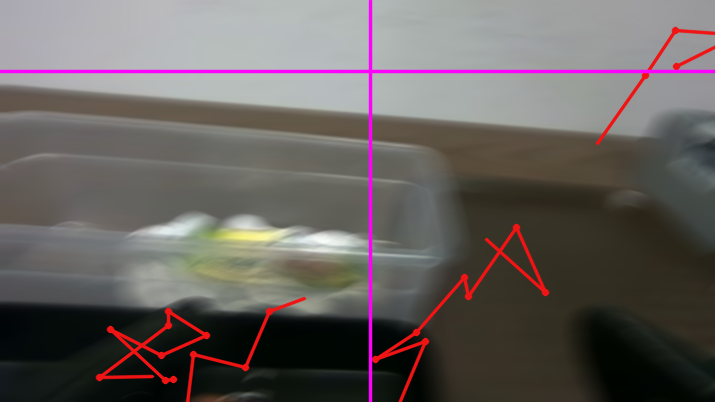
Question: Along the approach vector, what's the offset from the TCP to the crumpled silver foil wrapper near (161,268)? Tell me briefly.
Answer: Around 10 cm to go.

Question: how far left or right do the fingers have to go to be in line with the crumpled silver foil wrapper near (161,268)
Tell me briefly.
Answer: 13 cm left or so.

